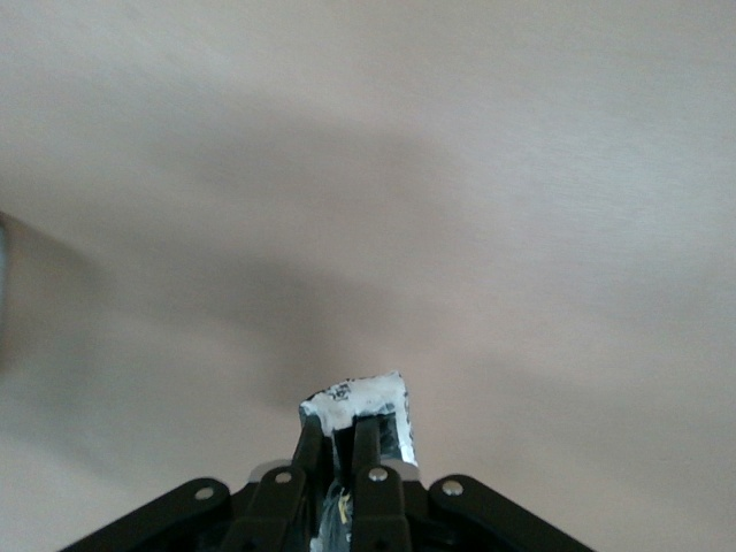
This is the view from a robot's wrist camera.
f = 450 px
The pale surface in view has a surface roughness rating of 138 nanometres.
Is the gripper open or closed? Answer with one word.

Closed

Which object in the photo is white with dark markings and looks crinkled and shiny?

It looks like a crumpled piece of plastic wrapper.

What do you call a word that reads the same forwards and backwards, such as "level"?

A word that reads the same in both directions is called a palindrome.

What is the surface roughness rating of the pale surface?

138 nanometres

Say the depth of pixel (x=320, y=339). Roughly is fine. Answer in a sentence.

Along the camera's viewing axis, pixel (x=320, y=339) is 27 centimeters out.

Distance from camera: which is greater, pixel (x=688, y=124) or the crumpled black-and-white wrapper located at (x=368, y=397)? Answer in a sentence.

Checking pixel (x=688, y=124) against the crumpled black-and-white wrapper located at (x=368, y=397), the farther from the camera turns out to be pixel (x=688, y=124).

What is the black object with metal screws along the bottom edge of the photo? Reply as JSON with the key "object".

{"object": "robot gripper"}

